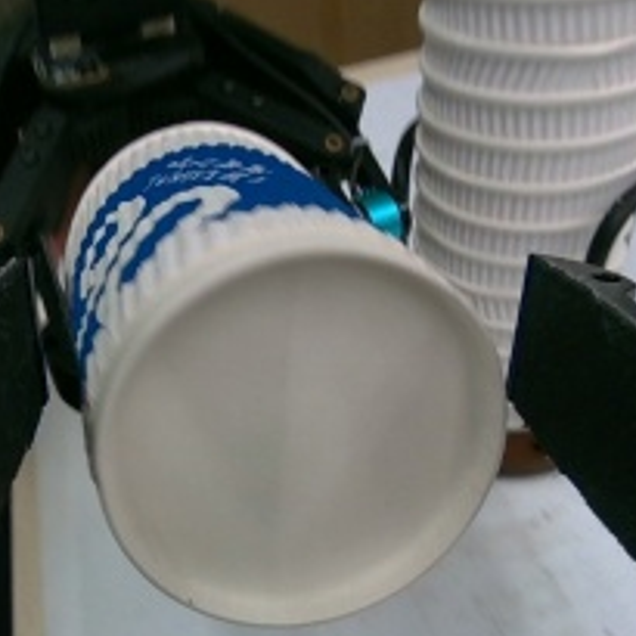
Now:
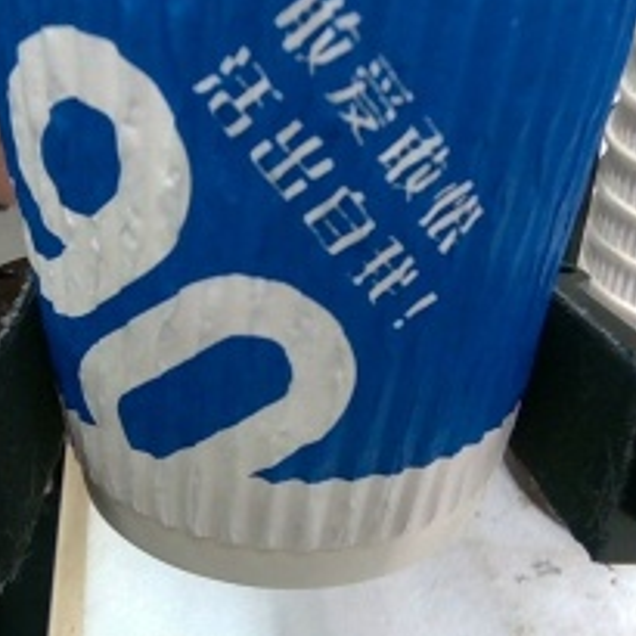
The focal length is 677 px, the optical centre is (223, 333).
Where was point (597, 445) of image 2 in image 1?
on the gripper
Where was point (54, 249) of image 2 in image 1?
moved
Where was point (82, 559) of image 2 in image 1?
[34, 540]
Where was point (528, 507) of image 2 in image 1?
hidden
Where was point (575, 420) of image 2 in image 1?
on the gripper
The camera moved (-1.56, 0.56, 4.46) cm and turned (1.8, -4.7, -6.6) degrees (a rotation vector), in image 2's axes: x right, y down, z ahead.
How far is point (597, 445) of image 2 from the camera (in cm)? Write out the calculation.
Same point in image 1: it moves with the camera, so can't triangulate
Depth ≈ 8.1 cm
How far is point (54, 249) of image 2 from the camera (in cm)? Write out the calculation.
Same point in image 1: it moved, so can't triangulate
Depth ≈ 7.5 cm
